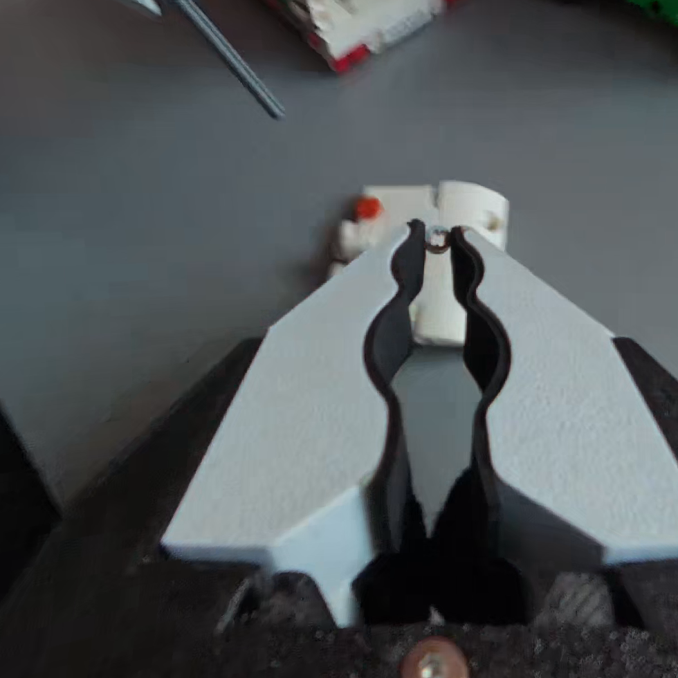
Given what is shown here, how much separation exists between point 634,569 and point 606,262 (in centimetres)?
14.0

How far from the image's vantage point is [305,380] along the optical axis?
0.090 meters

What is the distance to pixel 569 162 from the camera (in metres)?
0.189

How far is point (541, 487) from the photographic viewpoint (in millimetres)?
69

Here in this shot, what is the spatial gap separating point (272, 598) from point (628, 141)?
0.197 m

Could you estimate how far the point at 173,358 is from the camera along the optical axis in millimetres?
196

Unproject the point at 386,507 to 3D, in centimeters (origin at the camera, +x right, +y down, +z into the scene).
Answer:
(0.7, 2.1, 7.3)

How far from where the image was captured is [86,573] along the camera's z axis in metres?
0.070

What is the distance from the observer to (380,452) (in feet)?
0.253

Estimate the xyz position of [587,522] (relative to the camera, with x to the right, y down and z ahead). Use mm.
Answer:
(30, 22, 64)

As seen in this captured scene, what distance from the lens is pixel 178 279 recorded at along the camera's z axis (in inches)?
8.10

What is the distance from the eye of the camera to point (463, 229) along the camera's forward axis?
131 mm

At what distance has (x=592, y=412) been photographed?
0.076 meters

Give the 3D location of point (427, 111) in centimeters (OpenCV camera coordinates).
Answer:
(3.6, -9.0, 20.9)
